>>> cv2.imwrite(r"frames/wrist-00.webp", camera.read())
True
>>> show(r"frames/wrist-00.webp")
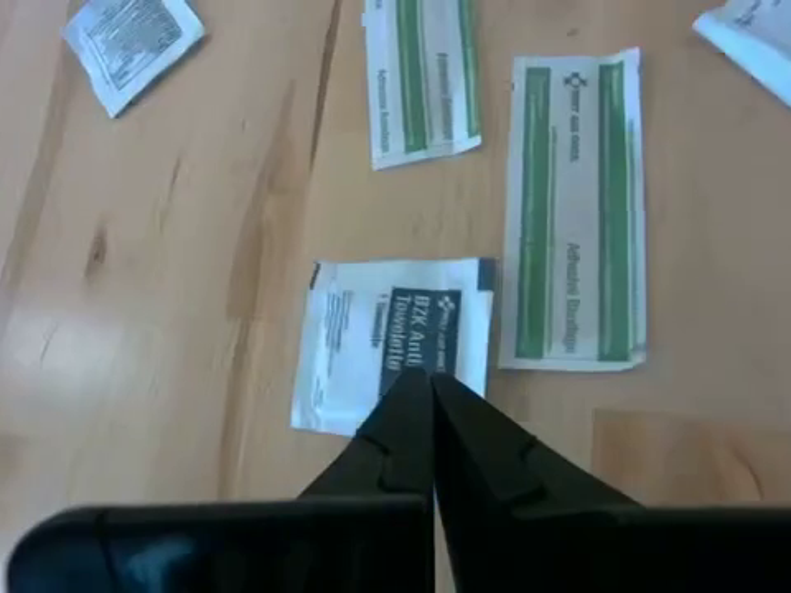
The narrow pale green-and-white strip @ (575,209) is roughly 35 mm across.
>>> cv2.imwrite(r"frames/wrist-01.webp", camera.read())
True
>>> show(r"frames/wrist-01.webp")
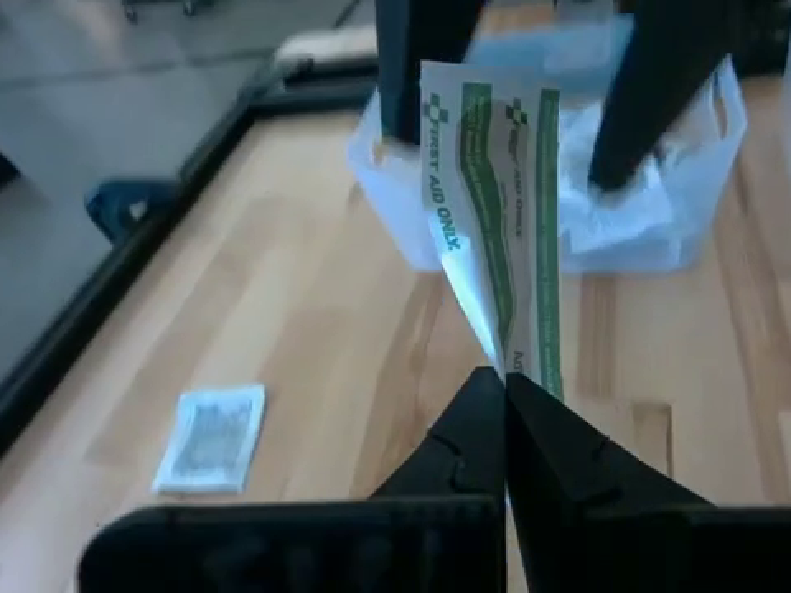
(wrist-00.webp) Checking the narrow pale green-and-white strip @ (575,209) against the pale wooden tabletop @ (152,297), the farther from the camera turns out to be the pale wooden tabletop.
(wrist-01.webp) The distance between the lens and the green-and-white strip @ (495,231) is 102 mm.
